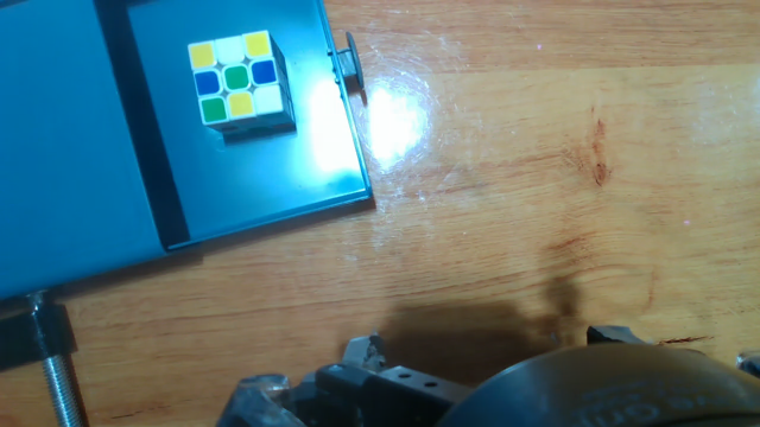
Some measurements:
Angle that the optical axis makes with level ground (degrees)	88°
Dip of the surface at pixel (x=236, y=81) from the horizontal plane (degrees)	1°
